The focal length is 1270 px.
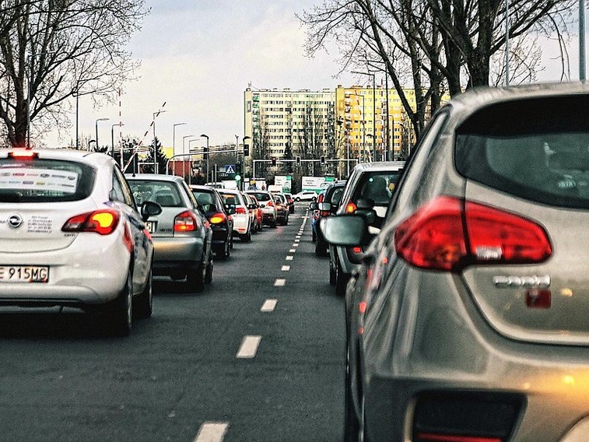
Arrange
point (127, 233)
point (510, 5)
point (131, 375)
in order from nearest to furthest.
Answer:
point (131, 375)
point (127, 233)
point (510, 5)

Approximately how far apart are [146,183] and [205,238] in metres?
1.17

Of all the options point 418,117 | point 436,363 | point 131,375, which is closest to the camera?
point 436,363

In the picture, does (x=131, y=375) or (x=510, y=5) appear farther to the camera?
(x=510, y=5)

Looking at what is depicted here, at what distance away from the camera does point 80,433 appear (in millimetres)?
6221

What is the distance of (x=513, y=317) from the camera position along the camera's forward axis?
129 inches

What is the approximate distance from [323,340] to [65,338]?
6.91 feet

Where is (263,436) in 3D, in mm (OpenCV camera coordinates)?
(-152, 1047, 6168)

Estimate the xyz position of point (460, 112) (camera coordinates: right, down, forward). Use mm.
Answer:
(483, -316, 3690)

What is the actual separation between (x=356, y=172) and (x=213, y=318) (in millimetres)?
4716

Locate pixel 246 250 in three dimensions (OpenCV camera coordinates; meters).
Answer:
(-1.11, 0.69, 29.19)

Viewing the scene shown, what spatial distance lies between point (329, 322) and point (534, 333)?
28.6ft

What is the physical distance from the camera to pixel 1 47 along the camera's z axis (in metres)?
52.0

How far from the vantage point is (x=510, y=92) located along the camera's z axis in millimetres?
3659

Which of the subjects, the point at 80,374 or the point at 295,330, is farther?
the point at 295,330

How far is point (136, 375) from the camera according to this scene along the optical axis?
27.1ft

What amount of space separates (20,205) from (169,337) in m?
1.65

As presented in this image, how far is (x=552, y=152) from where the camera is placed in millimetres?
3421

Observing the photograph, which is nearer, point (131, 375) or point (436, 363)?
point (436, 363)

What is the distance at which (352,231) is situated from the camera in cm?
506

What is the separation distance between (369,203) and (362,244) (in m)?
10.1

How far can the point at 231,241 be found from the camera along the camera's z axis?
92.3 feet

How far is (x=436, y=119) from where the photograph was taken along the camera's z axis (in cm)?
410
